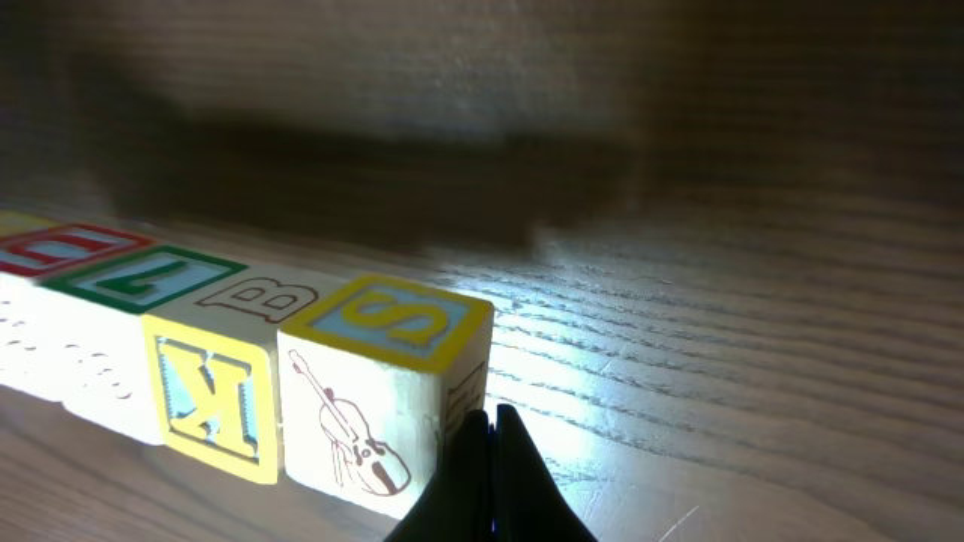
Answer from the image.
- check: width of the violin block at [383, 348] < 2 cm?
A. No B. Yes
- A. No
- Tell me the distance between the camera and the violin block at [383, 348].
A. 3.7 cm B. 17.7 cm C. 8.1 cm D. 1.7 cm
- C. 8.1 cm
